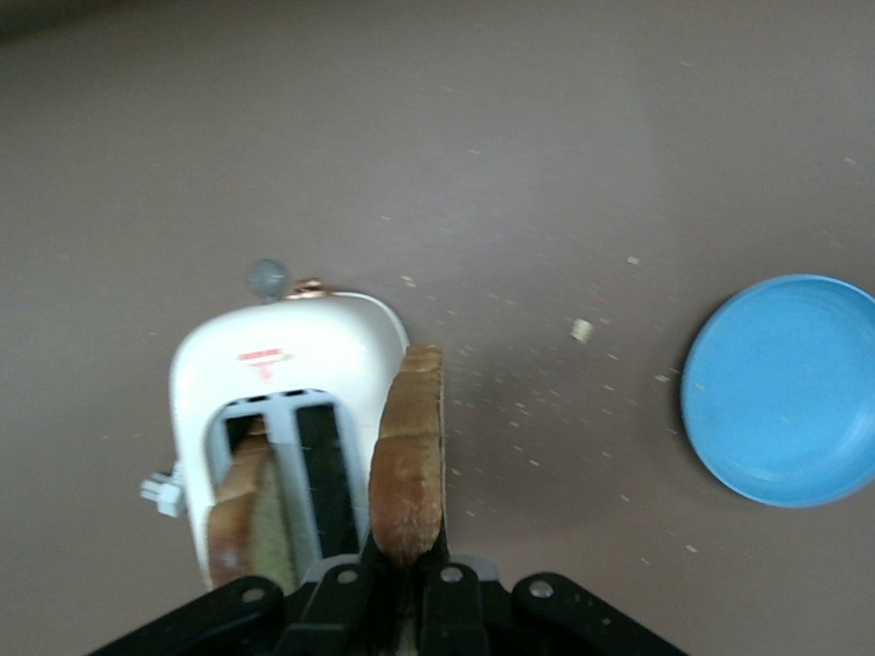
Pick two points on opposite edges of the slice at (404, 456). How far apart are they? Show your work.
Actual size: about 1.9 cm
Edge pixels: (373, 456), (443, 456)
Size in the image = 443 - 373 = 70 px
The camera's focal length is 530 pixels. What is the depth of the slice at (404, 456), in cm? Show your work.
Distance from the camera = focal length * actual size / size in the image = 530 * 1.9 / 70 = 14.4 cm
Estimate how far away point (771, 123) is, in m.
0.450
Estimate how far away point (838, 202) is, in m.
0.457
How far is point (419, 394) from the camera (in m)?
0.181
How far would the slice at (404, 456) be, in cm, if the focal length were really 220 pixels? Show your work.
Distance from the camera = focal length * actual size / size in the image = 220 * 1.9 / 70 = 6.0 cm
